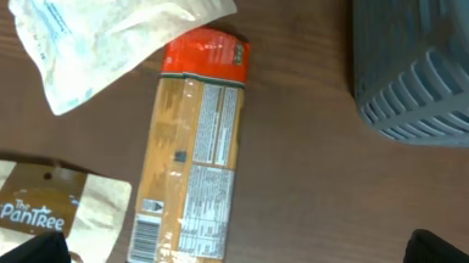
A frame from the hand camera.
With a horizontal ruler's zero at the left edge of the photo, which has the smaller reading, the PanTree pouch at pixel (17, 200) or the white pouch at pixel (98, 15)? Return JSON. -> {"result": "the PanTree pouch"}
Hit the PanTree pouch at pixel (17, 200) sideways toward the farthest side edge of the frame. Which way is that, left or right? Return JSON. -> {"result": "right"}
